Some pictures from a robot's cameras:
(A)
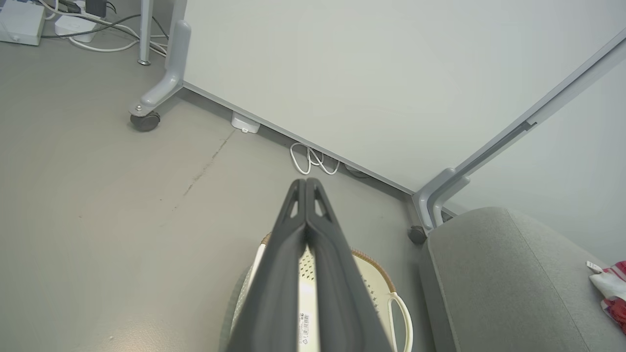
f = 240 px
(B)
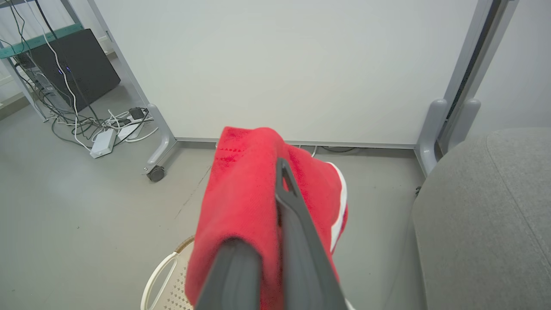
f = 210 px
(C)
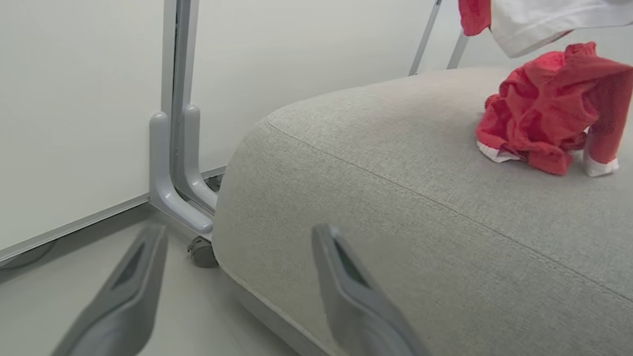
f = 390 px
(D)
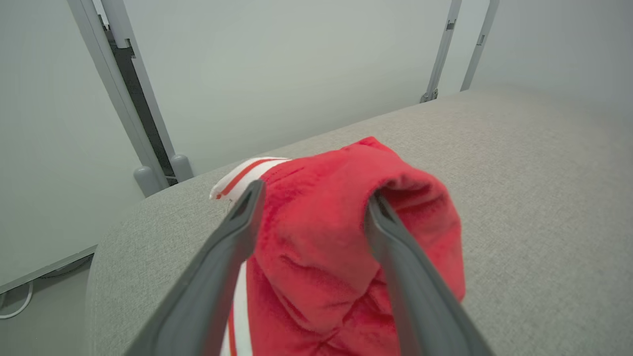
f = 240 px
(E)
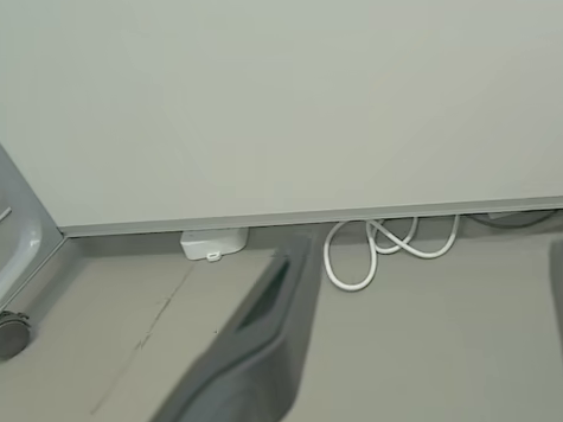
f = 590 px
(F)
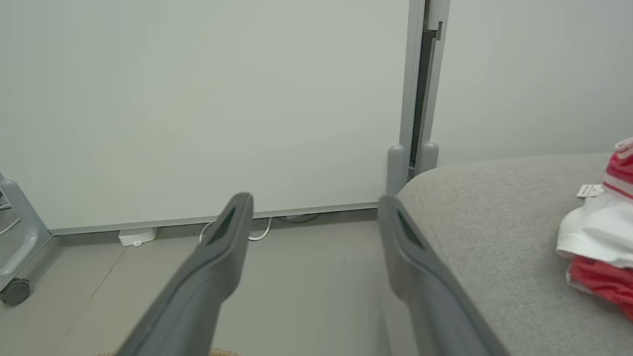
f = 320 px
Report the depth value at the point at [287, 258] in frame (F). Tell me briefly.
79 centimeters or so.
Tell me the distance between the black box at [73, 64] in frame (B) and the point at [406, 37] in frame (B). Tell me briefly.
Close to 211 centimeters.
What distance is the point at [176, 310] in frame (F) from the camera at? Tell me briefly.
About 7 centimeters.
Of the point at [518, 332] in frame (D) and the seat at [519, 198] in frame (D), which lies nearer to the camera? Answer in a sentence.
The nearer one is the point at [518, 332] in frame (D).
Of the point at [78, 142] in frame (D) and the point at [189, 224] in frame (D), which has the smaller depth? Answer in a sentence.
Pretty sure it's the point at [189, 224] in frame (D).
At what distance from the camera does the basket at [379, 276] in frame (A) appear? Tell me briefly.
49 centimeters from the camera.
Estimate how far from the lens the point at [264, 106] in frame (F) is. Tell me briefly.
Maybe 68 centimeters.
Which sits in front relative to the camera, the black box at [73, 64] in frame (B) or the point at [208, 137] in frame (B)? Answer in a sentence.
That would be the point at [208, 137] in frame (B).
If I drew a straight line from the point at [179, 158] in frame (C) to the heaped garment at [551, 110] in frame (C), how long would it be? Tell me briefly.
Roughly 61 centimeters in a straight line.
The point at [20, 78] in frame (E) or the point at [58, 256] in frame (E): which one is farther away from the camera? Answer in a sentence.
The point at [58, 256] in frame (E) is farther.
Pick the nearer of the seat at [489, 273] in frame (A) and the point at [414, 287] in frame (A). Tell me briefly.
The seat at [489, 273] in frame (A), it seems.
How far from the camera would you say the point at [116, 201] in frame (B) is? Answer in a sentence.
That's 78 centimeters.
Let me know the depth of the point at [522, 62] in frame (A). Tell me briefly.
60 centimeters.
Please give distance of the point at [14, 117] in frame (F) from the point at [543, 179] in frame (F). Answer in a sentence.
That's roughly 99 centimeters.
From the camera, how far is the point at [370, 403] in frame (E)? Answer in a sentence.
I'd estimate 63 centimeters.
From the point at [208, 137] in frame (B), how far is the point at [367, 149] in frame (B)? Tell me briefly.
Approximately 63 centimeters.
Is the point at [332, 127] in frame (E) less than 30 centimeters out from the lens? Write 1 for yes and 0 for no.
0
